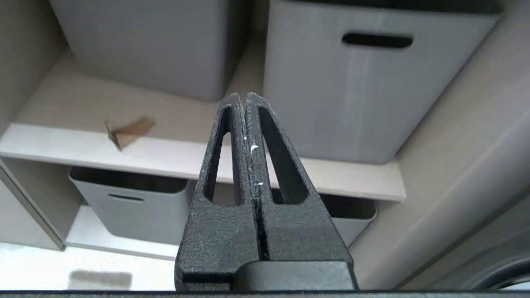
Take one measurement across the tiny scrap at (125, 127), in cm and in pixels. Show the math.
Real size ~ 7.6 cm
Edge pixels: (110, 138), (143, 116)
Size in pixels = sqrt((143 - 110)**2 + (138 - 116)**2) = 40 px
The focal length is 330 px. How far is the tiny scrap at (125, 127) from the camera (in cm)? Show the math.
Depth = focal length * real size / size in pixels = 330 * 7.6 / 40 = 62.7 cm
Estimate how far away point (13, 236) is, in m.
0.85
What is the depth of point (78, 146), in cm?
59.1
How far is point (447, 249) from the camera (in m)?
0.55
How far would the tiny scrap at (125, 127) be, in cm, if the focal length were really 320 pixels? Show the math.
Depth = focal length * real size / size in pixels = 320 * 7.6 / 40 = 60.8 cm
